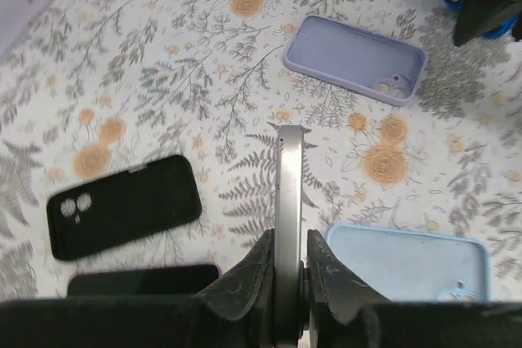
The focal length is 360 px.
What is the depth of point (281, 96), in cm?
39.5
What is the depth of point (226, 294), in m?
0.081
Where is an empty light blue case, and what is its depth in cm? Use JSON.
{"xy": [411, 260], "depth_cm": 33.6}
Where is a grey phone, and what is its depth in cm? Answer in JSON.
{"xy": [291, 190], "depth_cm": 10.7}
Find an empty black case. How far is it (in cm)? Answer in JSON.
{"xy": [123, 205], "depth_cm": 36.0}
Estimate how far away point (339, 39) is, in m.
0.412
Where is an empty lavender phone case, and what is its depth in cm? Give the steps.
Location: (356, 59)
Edges: (292, 36), (419, 80)
Apparent size = sqrt((419 - 292)**2 + (80 - 36)**2) = 134 px
Real size ~ 15.5 cm
Depth = focal length * real size / apparent size = 360 * 15.5 / 134 = 41.6 cm
